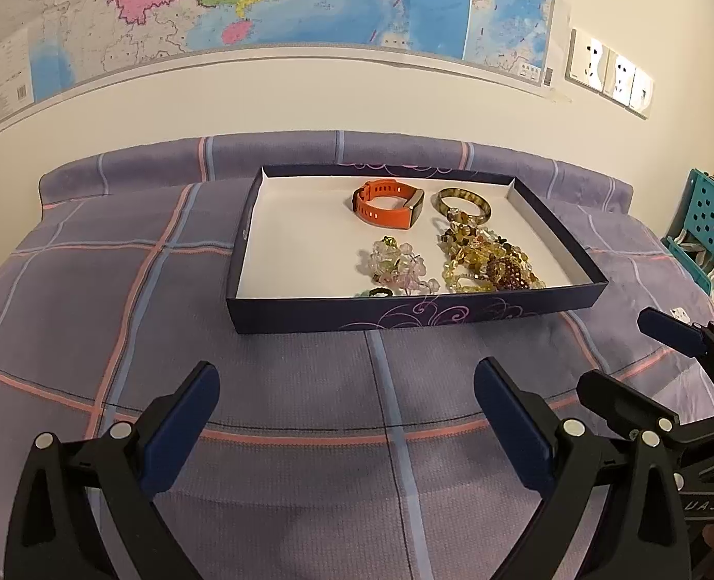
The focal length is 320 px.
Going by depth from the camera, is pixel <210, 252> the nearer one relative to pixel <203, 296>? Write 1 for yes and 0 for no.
0
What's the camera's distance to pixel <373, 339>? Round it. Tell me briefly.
Estimated at 0.20 metres.
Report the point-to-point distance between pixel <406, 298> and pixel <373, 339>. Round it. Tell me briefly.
0.03 metres
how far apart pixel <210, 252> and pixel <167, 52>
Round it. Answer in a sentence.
It comes to 0.27 metres.
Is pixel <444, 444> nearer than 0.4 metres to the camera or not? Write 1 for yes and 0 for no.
1
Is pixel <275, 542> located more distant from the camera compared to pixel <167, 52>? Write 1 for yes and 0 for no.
0
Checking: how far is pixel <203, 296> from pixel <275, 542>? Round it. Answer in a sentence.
My estimate is 0.16 metres.
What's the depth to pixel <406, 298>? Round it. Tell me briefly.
Approximately 0.18 metres.
